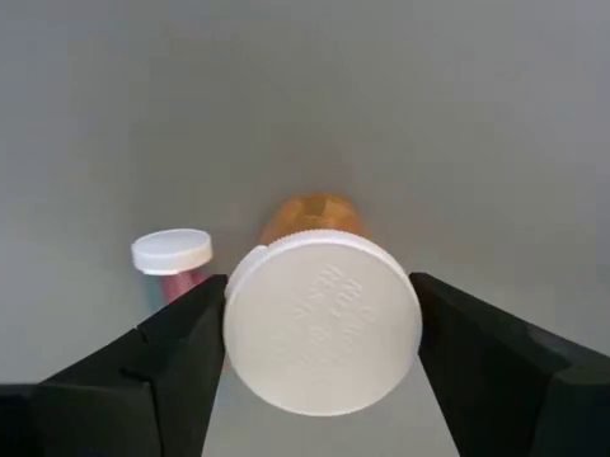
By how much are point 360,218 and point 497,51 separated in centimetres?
6.8

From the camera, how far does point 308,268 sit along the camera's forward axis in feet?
0.281

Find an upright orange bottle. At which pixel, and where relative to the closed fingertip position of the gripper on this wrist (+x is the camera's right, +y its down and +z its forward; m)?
[319,319], offset (-0.003, 0.001, -0.022)

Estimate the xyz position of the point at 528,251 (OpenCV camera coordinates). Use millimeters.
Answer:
(79, 8, 150)

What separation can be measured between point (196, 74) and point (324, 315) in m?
0.093

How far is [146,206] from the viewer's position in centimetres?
14.7

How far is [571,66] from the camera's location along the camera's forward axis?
0.438 ft

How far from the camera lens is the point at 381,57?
133mm

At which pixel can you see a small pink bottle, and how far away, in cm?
[173, 259], 13.7 cm

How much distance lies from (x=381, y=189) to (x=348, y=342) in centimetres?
7.0

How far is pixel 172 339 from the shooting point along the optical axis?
69 millimetres

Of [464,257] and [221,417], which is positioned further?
[221,417]

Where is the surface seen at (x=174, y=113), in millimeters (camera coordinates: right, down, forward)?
(-44, -39, 139)

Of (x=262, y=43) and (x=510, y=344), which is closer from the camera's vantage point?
(x=510, y=344)

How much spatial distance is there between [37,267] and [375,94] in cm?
14.0

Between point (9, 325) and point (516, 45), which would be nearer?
point (516, 45)

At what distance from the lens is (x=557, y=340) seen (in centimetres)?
7.2

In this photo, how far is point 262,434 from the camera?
174mm

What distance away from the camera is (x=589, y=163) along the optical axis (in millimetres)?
141
